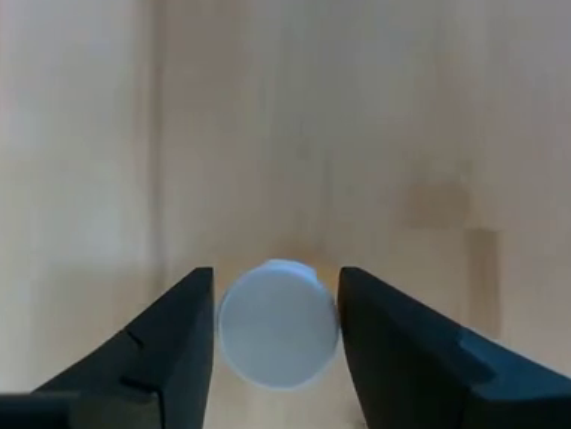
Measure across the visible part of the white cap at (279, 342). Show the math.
Actual size ≈ 2.7 cm
Edges: (279, 259), (279, 389)
Apparent size = 389 - 259 = 130 px
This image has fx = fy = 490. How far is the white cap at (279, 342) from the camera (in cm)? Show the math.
Depth = focal length · actual size / apparent size = 490 · 2.7 / 130 = 10.2 cm
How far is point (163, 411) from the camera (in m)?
0.061
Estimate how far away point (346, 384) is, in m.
0.161
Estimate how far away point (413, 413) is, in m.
0.072
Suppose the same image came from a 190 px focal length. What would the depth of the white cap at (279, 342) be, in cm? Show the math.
Depth = focal length · actual size / apparent size = 190 · 2.7 / 130 = 3.9 cm
